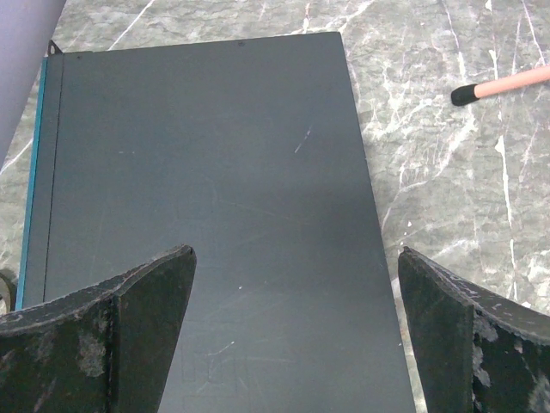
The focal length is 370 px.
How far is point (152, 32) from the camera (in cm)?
41.9
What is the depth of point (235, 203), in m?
0.313
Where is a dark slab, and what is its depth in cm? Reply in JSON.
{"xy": [208, 159], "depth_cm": 32.5}
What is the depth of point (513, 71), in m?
0.422
